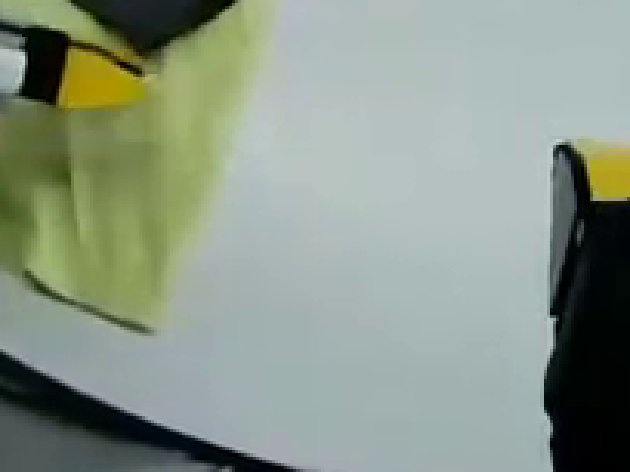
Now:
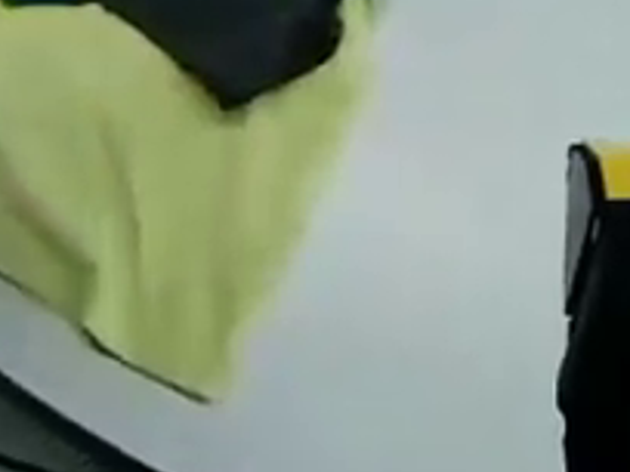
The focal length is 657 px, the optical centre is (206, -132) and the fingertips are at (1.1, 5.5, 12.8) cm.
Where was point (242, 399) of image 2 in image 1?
[179, 327]
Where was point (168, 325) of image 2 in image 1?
[106, 263]
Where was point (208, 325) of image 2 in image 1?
[142, 260]
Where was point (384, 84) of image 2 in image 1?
[288, 21]
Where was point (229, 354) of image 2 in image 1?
[163, 285]
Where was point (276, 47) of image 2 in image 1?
out of view
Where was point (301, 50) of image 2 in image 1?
out of view
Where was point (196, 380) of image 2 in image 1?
[135, 312]
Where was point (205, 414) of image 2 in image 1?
[147, 344]
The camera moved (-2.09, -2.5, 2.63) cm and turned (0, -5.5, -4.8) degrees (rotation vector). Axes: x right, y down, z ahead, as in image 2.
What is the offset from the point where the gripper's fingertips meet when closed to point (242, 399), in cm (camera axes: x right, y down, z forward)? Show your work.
In image 1: (179, 327)
Lens distortion: too large to triangulate
Depth ≈ 21.3 cm
Right of the camera ≈ 1.5 cm
Down from the camera ≈ 22.9 cm
From the fingertips = (right, down, depth) - fingertips = (1.5, 22.9, 21.3) - (1.1, 5.5, 12.8) = (0.4, 17.4, 8.5) cm
Would closing now pinch that exact spot? no
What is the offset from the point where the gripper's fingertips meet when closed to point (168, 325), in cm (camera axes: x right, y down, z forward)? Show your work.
In image 1: (106, 263)
Lens distortion: too large to triangulate
Depth ≈ 25.2 cm
Right of the camera ≈ -1.8 cm
Down from the camera ≈ 21.4 cm
From the fingertips = (right, down, depth) - fingertips = (-1.8, 21.4, 25.2) - (1.1, 5.5, 12.8) = (-2.9, 15.9, 12.4) cm
Would closing now pinch that exact spot? no
